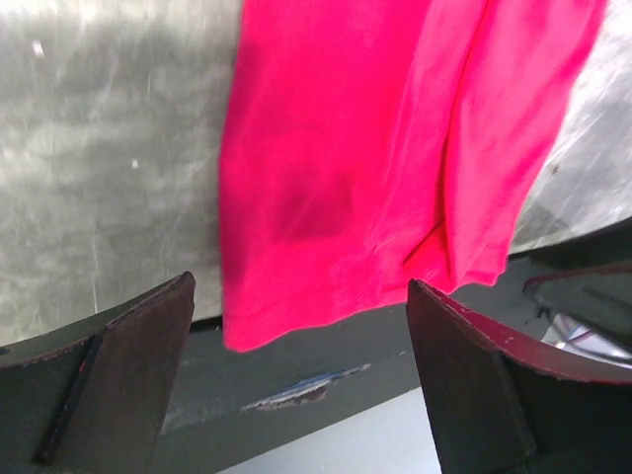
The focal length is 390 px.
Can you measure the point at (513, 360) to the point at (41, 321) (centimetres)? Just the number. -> 17
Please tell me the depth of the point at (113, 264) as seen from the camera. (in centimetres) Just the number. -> 16
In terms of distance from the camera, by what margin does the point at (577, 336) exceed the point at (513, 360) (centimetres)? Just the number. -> 37
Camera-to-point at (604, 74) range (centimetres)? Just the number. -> 27
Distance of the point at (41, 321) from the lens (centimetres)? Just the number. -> 15
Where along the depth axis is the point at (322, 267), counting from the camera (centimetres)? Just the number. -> 20
